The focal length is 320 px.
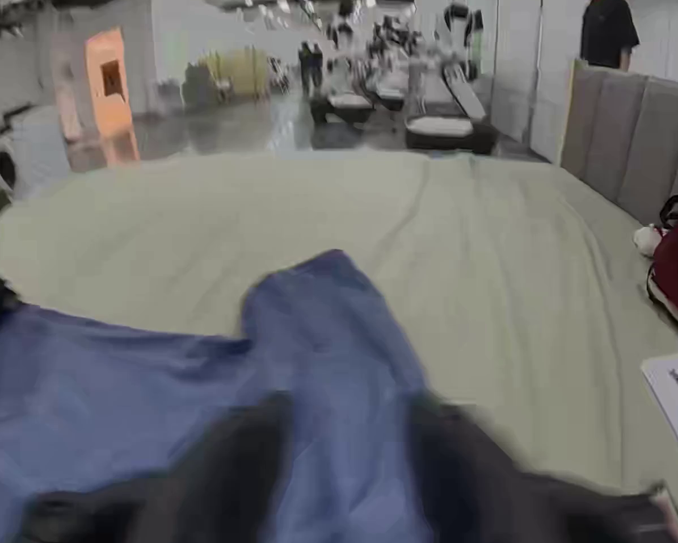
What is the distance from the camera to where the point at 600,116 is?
2.028 feet

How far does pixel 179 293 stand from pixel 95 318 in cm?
12.4

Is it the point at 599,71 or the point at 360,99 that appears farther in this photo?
the point at 360,99

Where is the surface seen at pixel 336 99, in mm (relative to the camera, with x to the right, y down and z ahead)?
(-36, -1947, 3319)

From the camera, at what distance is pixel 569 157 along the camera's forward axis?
798mm

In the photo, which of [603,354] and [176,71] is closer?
[603,354]

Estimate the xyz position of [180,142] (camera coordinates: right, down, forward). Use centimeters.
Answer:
(-207.3, -165.2, 363.4)

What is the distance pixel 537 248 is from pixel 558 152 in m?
0.686

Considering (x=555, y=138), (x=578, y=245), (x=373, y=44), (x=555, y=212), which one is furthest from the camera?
(x=373, y=44)

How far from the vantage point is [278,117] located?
14.618 ft

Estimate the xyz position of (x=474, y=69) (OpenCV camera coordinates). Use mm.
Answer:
(1007, -1514, 1959)

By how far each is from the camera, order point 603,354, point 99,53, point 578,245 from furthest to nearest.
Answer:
point 99,53 → point 578,245 → point 603,354

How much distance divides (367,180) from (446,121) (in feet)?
6.066

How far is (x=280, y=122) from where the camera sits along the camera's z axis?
4057 mm

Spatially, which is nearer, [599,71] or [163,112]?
[599,71]

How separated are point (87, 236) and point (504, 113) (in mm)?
3912

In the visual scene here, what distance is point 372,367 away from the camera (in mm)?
274

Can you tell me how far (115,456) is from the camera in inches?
6.56

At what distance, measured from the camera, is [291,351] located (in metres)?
0.283

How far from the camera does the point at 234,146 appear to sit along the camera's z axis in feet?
10.200

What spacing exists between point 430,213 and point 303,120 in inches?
160.65

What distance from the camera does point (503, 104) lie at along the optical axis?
3.070m

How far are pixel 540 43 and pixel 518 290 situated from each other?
3236 millimetres
